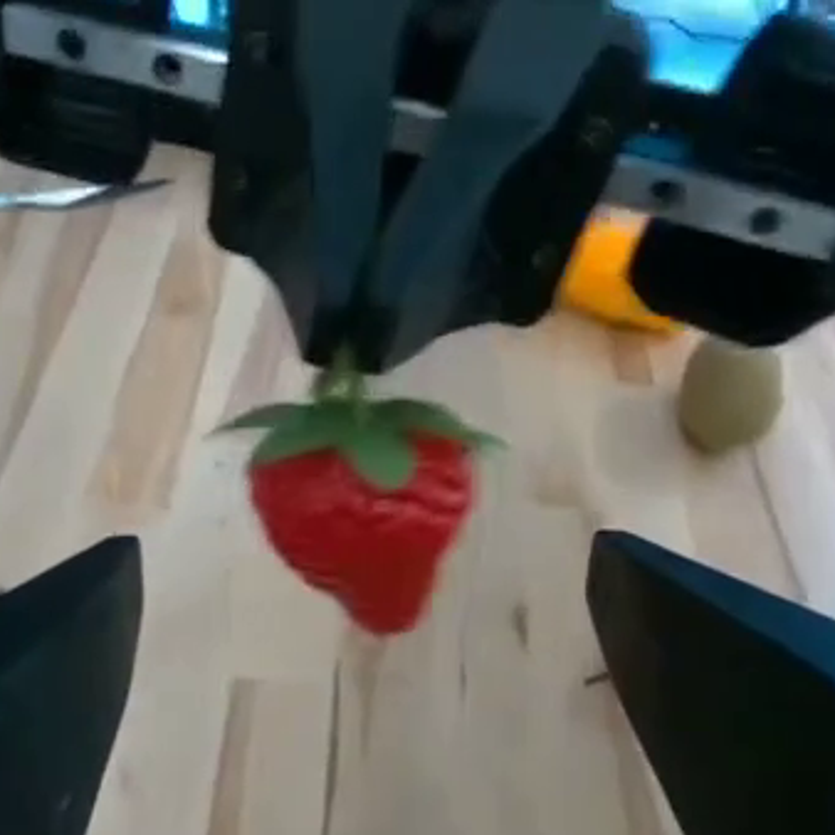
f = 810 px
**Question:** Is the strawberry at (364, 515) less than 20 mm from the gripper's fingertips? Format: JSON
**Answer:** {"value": true}

